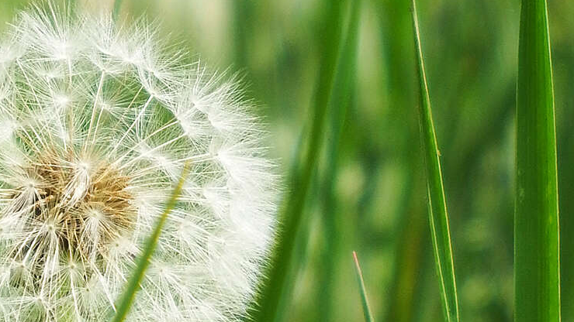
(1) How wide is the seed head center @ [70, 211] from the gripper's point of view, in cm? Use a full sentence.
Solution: The physical width of the seed head center @ [70, 211] comes out to 1.5 cm.
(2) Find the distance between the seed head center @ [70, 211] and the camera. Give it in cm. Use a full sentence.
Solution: Seen from the camera, the seed head center @ [70, 211] lies at a depth of 22.9 cm.
